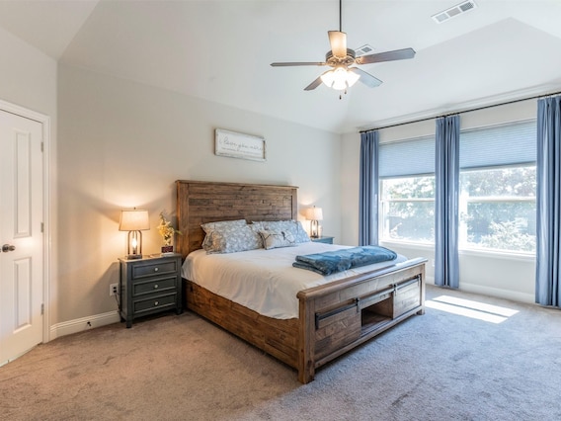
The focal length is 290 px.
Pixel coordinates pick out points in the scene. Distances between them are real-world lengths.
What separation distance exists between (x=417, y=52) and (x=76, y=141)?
451 cm

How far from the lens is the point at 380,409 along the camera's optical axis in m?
1.96

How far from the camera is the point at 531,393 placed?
207 centimetres

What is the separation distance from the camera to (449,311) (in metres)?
3.67

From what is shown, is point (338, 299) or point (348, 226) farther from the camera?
point (348, 226)

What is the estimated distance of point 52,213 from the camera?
3.12 m

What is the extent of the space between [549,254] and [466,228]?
1.10 metres

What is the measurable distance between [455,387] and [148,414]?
7.19 feet

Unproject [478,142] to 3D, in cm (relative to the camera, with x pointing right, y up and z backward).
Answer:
(307, 105, -442)

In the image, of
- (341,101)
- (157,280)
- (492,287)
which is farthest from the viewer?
(341,101)

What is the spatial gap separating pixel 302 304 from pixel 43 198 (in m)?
2.77

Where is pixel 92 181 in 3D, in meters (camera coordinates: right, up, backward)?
(-2.11, 0.33, -3.40)

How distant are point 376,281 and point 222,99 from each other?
10.9ft

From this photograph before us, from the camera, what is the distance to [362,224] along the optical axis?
5.86m

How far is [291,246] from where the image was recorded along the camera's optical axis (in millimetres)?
4258

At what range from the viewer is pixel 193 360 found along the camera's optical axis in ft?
8.72

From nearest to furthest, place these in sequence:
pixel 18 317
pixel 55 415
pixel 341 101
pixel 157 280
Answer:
1. pixel 55 415
2. pixel 18 317
3. pixel 157 280
4. pixel 341 101

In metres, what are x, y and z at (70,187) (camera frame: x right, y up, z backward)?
(-2.25, 0.25, -3.26)

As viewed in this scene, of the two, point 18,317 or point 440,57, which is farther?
point 440,57

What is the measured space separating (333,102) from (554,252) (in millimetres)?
4019

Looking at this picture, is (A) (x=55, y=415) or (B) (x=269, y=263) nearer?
(A) (x=55, y=415)

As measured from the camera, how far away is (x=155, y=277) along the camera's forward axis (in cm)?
350

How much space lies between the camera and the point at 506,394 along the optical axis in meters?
2.07
